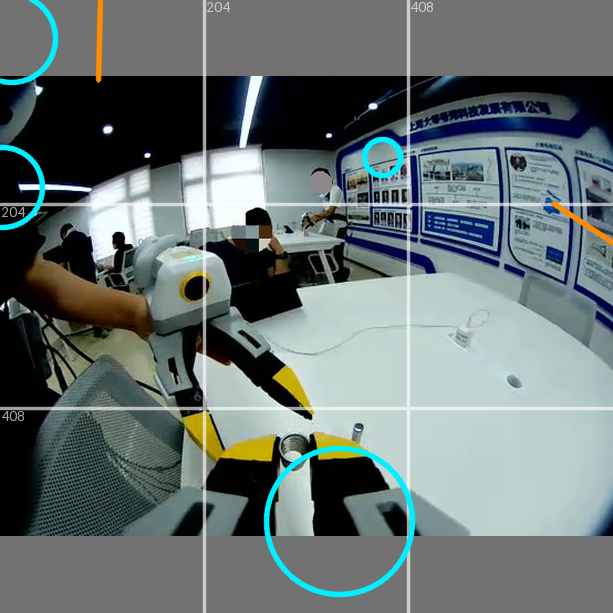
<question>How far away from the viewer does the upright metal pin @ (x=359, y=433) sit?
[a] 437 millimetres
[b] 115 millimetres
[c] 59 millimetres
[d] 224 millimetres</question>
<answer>d</answer>
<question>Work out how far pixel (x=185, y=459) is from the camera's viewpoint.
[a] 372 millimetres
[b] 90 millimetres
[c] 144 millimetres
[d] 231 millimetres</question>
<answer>d</answer>
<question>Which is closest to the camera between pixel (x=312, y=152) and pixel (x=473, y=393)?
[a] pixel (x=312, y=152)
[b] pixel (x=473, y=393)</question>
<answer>b</answer>
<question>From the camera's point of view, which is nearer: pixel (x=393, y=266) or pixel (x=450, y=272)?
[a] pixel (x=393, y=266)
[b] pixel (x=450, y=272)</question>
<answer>b</answer>
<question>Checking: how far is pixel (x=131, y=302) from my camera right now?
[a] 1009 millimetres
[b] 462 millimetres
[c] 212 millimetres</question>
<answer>c</answer>
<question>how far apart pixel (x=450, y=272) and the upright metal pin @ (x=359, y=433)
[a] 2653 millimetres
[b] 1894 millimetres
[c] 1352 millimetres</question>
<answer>a</answer>
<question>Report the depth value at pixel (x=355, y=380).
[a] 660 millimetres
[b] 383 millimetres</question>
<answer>b</answer>
